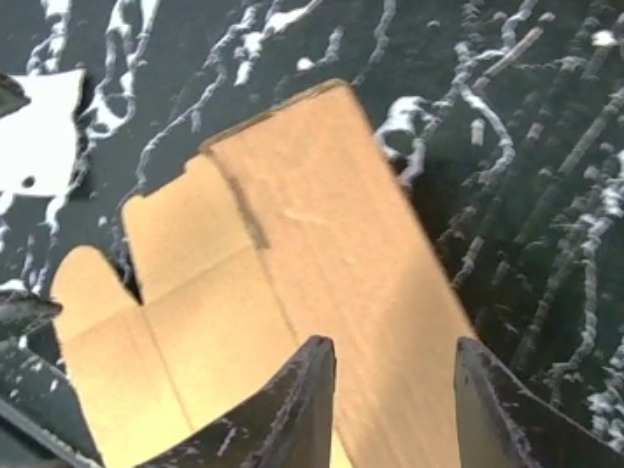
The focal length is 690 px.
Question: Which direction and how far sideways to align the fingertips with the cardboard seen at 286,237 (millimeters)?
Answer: To line the gripper up with the cardboard seen at 286,237, it needs to move 35mm left.

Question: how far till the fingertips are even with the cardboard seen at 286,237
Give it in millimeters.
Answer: Depth-wise, along the approach, the cardboard seen at 286,237 lies in front of the fingers by 64mm.

